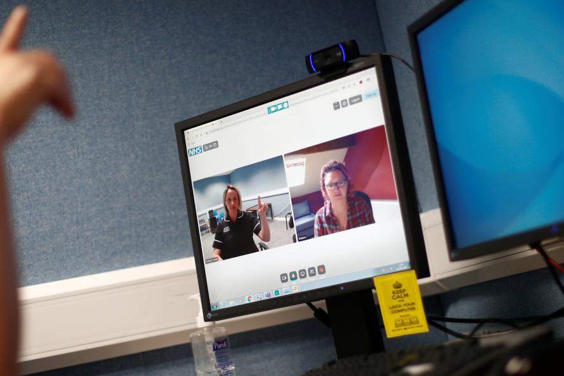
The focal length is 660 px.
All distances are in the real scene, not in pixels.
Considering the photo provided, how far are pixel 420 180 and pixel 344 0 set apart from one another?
1.85 feet

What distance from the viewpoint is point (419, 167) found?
1754 mm

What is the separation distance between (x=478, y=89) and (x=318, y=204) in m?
0.40

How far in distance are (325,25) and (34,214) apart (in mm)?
936

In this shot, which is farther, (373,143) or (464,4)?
(373,143)

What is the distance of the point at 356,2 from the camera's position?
190cm

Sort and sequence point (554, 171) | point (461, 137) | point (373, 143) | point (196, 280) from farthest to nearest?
1. point (196, 280)
2. point (373, 143)
3. point (461, 137)
4. point (554, 171)

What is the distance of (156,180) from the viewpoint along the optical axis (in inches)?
66.9

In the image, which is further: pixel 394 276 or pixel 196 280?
pixel 196 280

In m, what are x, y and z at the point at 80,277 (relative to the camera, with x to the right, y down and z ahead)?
(-0.50, 0.22, 1.61)

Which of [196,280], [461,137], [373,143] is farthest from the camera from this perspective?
[196,280]

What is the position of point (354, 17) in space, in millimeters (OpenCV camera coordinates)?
(206, -484, 1894)

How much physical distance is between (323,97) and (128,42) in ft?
2.34

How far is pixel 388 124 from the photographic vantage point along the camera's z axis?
1189 mm

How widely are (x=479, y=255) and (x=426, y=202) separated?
801 millimetres

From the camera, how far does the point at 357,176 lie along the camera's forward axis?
1212mm

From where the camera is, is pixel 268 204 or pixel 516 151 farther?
pixel 268 204

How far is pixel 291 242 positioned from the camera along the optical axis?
1.27 meters

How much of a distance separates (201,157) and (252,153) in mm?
135

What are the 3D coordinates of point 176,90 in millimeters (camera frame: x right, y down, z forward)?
(-280, -257, 1748)

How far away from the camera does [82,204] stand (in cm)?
164

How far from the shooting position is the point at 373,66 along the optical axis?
1.22 metres

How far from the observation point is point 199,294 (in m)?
1.49
